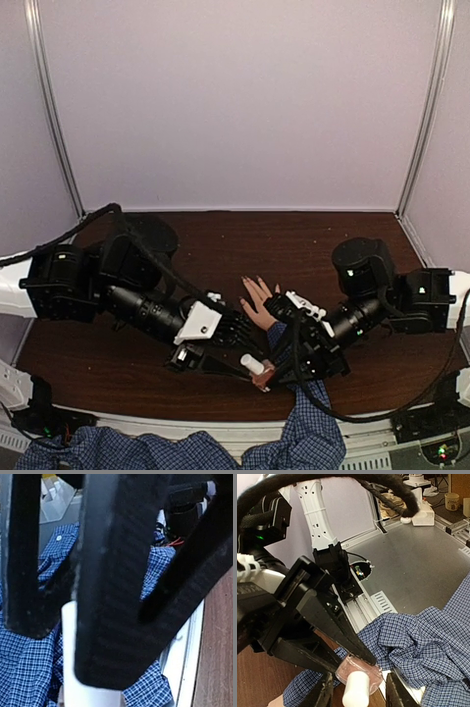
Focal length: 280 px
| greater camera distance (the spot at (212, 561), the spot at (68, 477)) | spot at (68, 477) |
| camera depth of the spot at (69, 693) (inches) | 3 |
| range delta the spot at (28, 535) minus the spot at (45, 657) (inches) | -10 |
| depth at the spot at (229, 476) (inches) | 3 |
